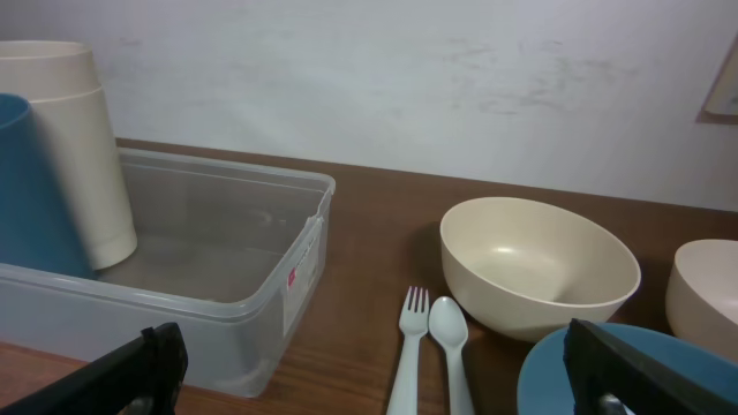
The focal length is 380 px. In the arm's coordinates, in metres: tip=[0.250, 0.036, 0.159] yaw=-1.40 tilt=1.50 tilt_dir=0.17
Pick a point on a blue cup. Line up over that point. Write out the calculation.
Blue cup: at (42, 247)
Going straight down, the gripper lands: below the image
Gap right in the image ≈ -0.234 m
Gap up in the image ≈ 0.156 m
Image right, in the arm's axes = (cos(yaw), sin(yaw)) = (cos(-1.40), sin(-1.40)) = (0.170, -0.985)
Image up, in the arm's axes = (-sin(yaw), cos(yaw)) = (0.985, 0.170)
Move = gap right * image right + gap up * image up = -0.234 * (0.170, -0.985) + 0.156 * (0.985, 0.170) = (0.114, 0.257) m
New position = tip + move = (0.250, 0.036) + (0.114, 0.257) = (0.364, 0.293) m
Length of the move = sqrt(0.114^2 + 0.257^2) = 0.281 m
Already lined up (within 0.02 m)? 0.281 >= 0.02, so no
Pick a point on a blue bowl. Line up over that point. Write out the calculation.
Blue bowl: at (544, 391)
Going straight down, the gripper lands: below the image
Gap right in the image ≈ 0.116 m
Gap up in the image ≈ 0.079 m
Image right, in the arm's axes = (cos(yaw), sin(yaw)) = (cos(-1.40), sin(-1.40)) = (0.170, -0.985)
Image up, in the arm's axes = (-sin(yaw), cos(yaw)) = (0.985, 0.170)
Move = gap right * image right + gap up * image up = 0.116 * (0.170, -0.985) + 0.079 * (0.985, 0.170) = (0.098, -0.101) m
New position = tip + move = (0.250, 0.036) + (0.098, -0.101) = (0.348, -0.065) m
Length of the move = sqrt(0.098^2 + (-0.101)^2) = 0.141 m
Already lined up (within 0.02 m)? 0.141 >= 0.02, so no
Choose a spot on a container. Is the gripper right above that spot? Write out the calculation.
Container: at (221, 271)
Going straight down, the gripper lands: below the image
Gap right in the image ≈ -0.140 m
Gap up in the image ≈ 0.236 m
Image right, in the arm's axes = (cos(yaw), sin(yaw)) = (cos(-1.40), sin(-1.40)) = (0.170, -0.985)
Image up, in the arm's axes = (-sin(yaw), cos(yaw)) = (0.985, 0.170)
Move = gap right * image right + gap up * image up = -0.140 * (0.170, -0.985) + 0.236 * (0.985, 0.170) = (0.209, 0.178) m
New position = tip + move = (0.250, 0.036) + (0.209, 0.178) = (0.459, 0.214) m
Length of the move = sqrt(0.209^2 + 0.178^2) = 0.275 m
Lined up (within 0.02 m)? 0.275 >= 0.02, so no
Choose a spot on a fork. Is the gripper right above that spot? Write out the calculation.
Fork: at (416, 307)
Going straight down, the gripper lands: below the image
Gap right in the image ≈ 0.055 m
Gap up in the image ≈ 0.193 m
Image right, in the arm's axes = (cos(yaw), sin(yaw)) = (cos(-1.40), sin(-1.40)) = (0.170, -0.985)
Image up, in the arm's axes = (-sin(yaw), cos(yaw)) = (0.985, 0.170)
Move = gap right * image right + gap up * image up = 0.055 * (0.170, -0.985) + 0.193 * (0.985, 0.170) = (0.199, -0.021) m
New position = tip + move = (0.250, 0.036) + (0.199, -0.021) = (0.449, 0.015) m
Length of the move = sqrt(0.199^2 + (-0.021)^2) = 0.200 m
Lined up (within 0.02 m)? 0.200 >= 0.02, so no
